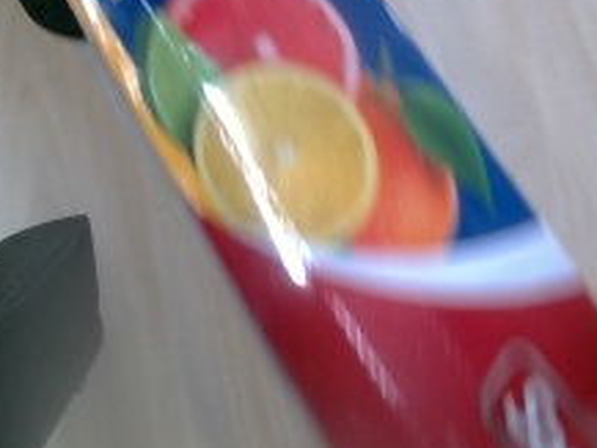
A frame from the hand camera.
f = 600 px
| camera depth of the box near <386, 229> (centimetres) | 9.4 |
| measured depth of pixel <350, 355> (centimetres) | 9.2 |
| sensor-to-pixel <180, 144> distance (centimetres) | 9.6 |
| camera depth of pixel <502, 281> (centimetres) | 9.4 |
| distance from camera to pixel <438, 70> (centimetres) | 23.1 |
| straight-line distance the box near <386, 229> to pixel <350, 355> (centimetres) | 2.0 |
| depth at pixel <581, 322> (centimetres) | 9.4 |
